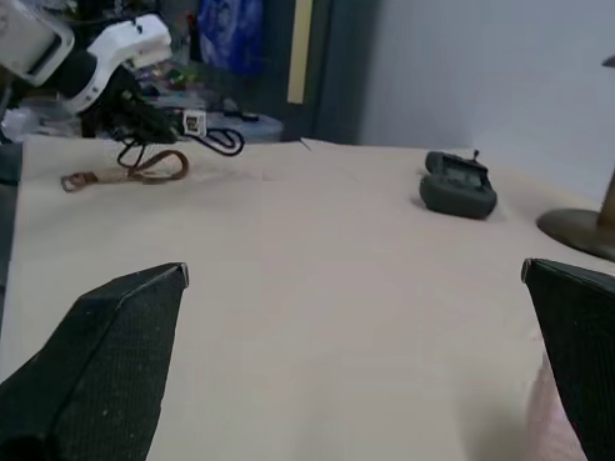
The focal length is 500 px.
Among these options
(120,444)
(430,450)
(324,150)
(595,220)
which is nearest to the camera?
(120,444)

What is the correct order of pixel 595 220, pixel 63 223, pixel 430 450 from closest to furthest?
1. pixel 430 450
2. pixel 63 223
3. pixel 595 220

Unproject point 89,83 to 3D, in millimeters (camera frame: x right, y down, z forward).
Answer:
(-204, -139, 474)

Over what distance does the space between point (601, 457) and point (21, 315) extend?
320 mm

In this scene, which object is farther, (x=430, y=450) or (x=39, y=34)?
(x=39, y=34)

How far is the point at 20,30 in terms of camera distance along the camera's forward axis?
0.426 m

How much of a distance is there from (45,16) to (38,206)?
0.165 meters

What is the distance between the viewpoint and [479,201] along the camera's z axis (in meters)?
0.577

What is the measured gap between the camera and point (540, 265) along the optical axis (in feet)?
0.316

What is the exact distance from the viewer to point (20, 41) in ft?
1.413

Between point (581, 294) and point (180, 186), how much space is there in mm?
502

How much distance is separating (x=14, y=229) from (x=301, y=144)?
48.5cm

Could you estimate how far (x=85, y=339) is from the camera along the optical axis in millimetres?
68

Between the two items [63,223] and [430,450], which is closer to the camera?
[430,450]

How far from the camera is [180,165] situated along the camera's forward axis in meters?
0.610

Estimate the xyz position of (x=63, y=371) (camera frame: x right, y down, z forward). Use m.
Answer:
(-0.030, 0.018, 0.062)

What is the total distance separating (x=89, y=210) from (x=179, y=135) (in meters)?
0.134

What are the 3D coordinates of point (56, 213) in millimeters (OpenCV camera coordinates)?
(-218, -15, 441)

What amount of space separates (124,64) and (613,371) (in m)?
0.518

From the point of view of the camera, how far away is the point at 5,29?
1.376 ft

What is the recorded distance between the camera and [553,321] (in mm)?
89

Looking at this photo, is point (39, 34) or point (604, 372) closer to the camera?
point (604, 372)

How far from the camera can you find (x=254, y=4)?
126.9 cm
